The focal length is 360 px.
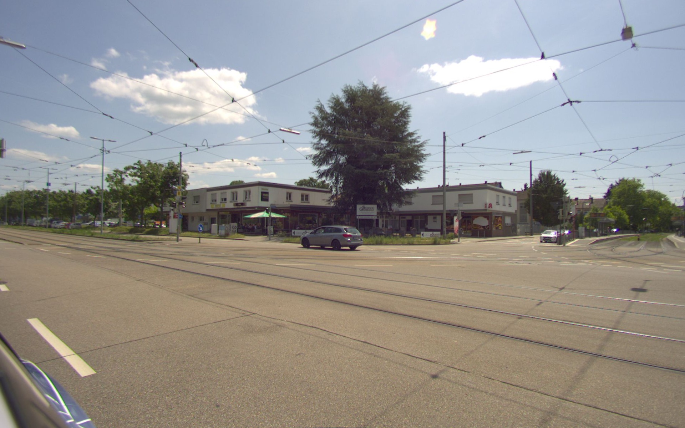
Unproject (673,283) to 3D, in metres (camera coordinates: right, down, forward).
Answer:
(8.21, 1.68, 8.70)

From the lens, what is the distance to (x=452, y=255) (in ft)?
52.9

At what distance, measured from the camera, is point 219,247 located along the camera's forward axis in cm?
1986

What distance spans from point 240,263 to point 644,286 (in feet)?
36.7

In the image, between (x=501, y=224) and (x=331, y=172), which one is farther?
(x=501, y=224)

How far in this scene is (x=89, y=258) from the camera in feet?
43.0

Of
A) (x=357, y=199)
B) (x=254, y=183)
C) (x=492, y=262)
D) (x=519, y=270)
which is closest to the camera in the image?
(x=519, y=270)

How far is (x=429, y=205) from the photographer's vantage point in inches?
2126

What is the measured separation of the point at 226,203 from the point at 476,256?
42.8 metres

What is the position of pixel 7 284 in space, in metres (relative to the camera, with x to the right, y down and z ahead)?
(-6.88, 1.45, 7.43)

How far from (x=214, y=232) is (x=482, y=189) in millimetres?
35406

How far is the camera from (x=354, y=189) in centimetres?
4091

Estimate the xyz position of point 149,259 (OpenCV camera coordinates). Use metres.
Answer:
(-6.81, 1.66, 12.89)

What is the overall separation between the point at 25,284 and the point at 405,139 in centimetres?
3922

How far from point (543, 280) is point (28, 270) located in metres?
13.4

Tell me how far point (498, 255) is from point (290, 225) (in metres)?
33.7

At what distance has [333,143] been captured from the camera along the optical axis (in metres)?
41.9

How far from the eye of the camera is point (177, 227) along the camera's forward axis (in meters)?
49.0

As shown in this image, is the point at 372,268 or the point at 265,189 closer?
the point at 372,268

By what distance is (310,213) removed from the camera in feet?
178

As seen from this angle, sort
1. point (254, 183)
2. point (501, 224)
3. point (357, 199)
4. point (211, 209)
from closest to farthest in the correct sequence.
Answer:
point (357, 199) < point (254, 183) < point (501, 224) < point (211, 209)

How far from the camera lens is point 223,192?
2087 inches
